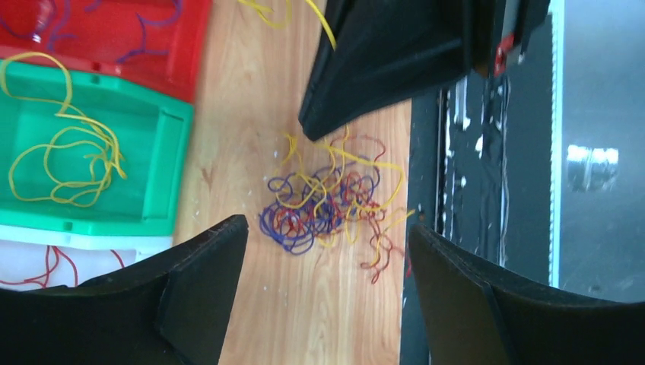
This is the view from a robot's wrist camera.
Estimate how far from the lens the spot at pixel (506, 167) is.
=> 34.7 centimeters
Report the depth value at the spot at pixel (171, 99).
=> 28.2 centimeters
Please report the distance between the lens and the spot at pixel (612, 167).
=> 35.4 centimeters
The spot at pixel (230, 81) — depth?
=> 33.2 centimeters
